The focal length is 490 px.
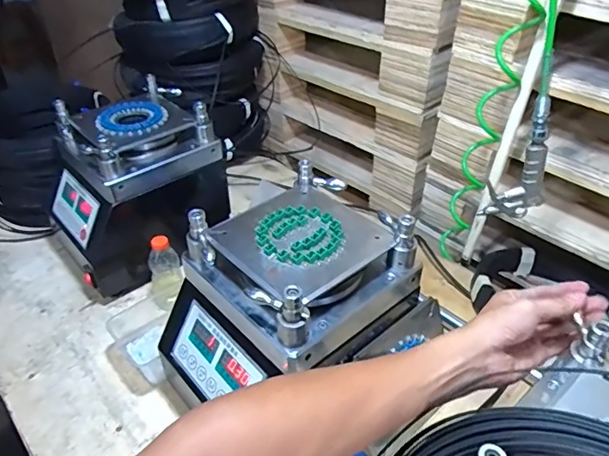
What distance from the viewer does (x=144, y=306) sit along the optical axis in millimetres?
820

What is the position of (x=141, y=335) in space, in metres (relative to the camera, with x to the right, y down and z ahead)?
(-0.275, 0.181, 0.811)

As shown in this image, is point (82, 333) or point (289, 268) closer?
point (289, 268)

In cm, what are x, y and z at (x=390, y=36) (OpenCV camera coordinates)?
(17.7, -39.5, 101.7)

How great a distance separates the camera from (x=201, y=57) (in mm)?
1118

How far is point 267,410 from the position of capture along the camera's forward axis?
32.7 centimetres

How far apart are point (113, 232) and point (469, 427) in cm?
76.3

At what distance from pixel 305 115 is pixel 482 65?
2.093ft

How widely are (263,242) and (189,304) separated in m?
0.145

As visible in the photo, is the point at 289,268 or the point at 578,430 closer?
the point at 578,430

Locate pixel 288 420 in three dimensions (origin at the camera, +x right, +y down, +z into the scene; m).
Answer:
(-0.011, 0.130, 0.328)

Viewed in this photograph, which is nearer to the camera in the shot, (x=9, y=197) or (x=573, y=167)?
(x=573, y=167)

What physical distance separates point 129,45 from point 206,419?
106.9 centimetres

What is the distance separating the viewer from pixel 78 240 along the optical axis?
2.742ft

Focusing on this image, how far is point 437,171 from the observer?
1027mm

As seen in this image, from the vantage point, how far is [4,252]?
101.0 cm

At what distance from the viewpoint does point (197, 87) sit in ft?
3.562

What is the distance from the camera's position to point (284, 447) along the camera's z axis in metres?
0.321

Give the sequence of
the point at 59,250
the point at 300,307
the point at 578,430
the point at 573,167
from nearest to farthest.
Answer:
the point at 578,430 < the point at 300,307 < the point at 573,167 < the point at 59,250

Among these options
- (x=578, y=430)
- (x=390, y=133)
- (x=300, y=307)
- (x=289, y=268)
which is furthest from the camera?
(x=390, y=133)

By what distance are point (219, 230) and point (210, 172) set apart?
449 mm

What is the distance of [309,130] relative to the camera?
147.3 centimetres

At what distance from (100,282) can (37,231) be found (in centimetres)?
24.8
